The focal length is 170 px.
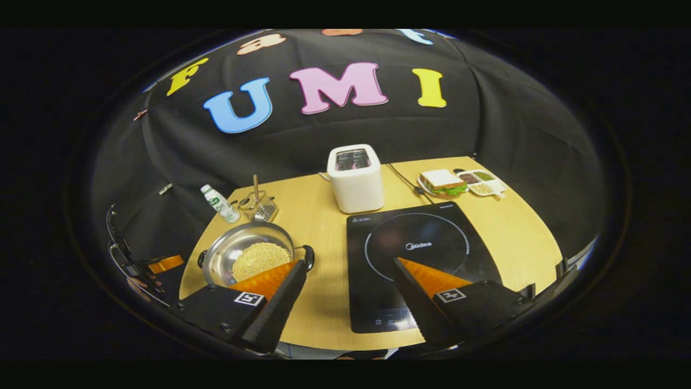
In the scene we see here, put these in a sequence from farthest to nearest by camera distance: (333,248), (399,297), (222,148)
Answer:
(222,148) > (333,248) > (399,297)

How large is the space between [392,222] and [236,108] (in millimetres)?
788

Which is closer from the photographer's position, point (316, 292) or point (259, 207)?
point (316, 292)

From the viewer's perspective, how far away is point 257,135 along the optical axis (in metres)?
0.563

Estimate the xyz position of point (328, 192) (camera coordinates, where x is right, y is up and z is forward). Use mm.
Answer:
(-60, 58, 559)

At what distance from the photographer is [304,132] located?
589 mm

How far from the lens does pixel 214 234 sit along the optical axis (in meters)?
0.466

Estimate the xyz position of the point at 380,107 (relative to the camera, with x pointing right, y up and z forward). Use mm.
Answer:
(138, 456, 520)

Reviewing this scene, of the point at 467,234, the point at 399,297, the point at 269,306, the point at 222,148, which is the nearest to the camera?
the point at 269,306

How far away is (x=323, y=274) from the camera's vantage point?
30.7 centimetres

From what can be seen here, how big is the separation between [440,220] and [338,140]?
1.736 feet

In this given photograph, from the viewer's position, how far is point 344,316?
8.74 inches

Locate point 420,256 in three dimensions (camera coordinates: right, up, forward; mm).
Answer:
(132, -99, 257)

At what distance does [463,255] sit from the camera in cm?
22.6

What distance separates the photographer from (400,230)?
316 millimetres

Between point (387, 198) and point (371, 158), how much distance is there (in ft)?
0.463

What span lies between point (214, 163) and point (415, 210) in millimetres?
955

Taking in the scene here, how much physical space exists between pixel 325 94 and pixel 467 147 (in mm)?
786

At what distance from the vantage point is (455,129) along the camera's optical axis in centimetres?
57.1

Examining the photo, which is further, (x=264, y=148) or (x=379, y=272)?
(x=264, y=148)

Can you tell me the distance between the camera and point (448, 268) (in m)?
0.218

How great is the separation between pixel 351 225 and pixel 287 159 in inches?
20.06

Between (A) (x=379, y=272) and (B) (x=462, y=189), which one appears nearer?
(A) (x=379, y=272)
